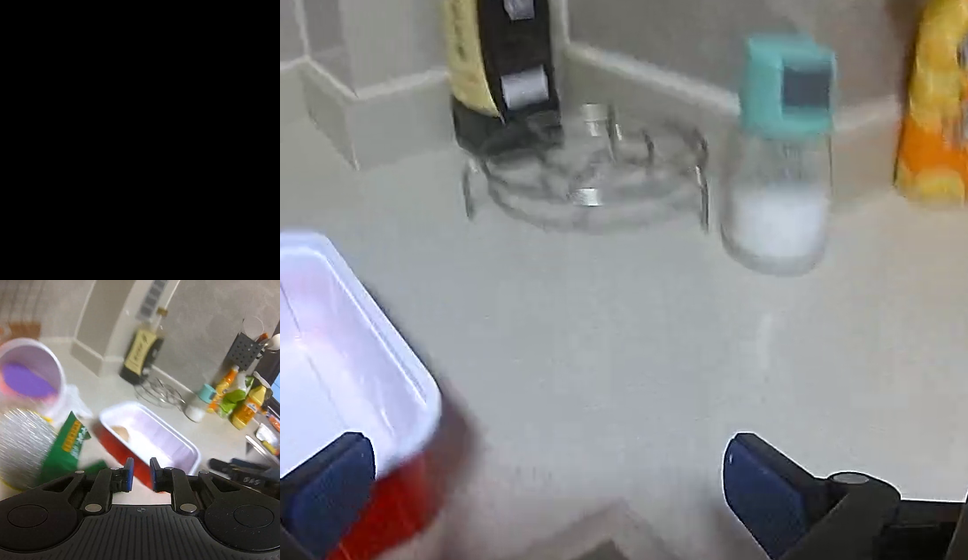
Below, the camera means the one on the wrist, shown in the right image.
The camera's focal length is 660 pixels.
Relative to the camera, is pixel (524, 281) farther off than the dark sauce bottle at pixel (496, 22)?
no

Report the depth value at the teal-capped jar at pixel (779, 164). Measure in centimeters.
roughly 33.7 centimeters

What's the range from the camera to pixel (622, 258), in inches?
roughly 14.8 inches

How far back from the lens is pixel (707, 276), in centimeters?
roughly 35.8 centimeters

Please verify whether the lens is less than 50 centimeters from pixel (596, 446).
yes

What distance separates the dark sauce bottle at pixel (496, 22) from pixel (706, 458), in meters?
roughly 0.325 meters

